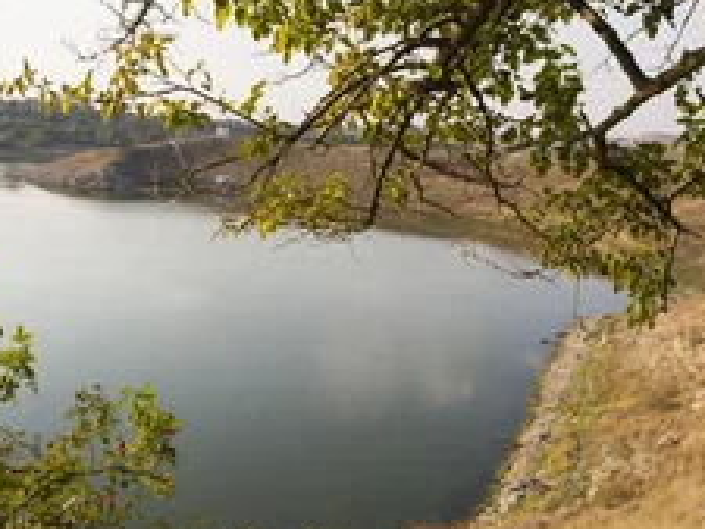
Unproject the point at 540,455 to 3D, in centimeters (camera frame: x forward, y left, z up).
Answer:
(2431, -531, -558)

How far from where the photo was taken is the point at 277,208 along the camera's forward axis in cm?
438

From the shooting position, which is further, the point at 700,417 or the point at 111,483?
the point at 700,417

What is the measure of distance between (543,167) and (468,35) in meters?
0.96

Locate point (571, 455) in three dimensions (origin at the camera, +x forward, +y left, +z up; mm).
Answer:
(23423, -5962, -5351)

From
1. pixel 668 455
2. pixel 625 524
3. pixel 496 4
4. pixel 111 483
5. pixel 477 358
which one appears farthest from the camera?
pixel 477 358

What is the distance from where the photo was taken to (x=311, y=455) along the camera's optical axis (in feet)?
78.6

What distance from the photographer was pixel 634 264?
446 centimetres

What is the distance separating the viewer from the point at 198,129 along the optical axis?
376 centimetres

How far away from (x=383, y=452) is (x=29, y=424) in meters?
10.6

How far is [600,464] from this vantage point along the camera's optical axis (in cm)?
2242

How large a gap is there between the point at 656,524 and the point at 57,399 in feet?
58.0

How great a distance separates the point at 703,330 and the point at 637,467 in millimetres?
9525

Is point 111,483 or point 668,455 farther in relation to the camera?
point 668,455

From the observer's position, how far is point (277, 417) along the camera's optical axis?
26.5m

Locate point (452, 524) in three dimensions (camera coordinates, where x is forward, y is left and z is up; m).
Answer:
(20.70, -2.39, -6.54)

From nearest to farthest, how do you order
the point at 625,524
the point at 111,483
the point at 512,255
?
1. the point at 111,483
2. the point at 625,524
3. the point at 512,255

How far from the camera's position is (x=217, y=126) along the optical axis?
3.76 m

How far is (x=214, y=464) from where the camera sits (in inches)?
893

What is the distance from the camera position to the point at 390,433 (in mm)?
26234

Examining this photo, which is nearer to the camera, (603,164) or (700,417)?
(603,164)

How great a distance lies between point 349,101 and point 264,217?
0.98 metres

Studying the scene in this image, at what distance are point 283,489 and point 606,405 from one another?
36.0 ft
